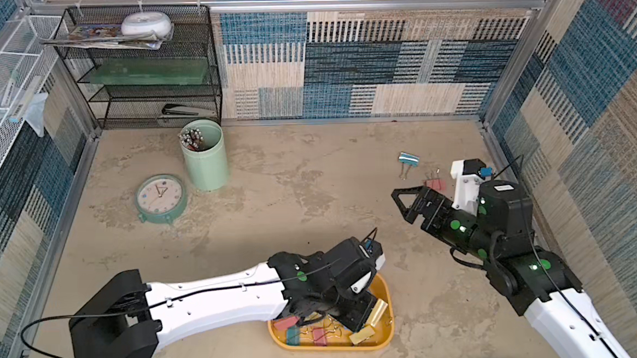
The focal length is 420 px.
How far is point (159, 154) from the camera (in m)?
1.163
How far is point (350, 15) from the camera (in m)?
1.012
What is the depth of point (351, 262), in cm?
59.2
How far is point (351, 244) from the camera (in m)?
0.605
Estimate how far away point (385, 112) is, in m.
1.264
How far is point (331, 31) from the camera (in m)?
1.048
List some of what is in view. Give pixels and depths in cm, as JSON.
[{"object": "green round clock", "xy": [161, 198], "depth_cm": 103.0}, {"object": "white oval device", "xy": [141, 24], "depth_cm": 90.5}, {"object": "magazines on shelf", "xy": [80, 35], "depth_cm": 92.7}, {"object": "black wire shelf rack", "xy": [136, 68], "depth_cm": 100.2}, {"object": "green pen cup", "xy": [202, 141], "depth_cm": 96.8}]
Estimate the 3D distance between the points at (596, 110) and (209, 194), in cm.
88.0
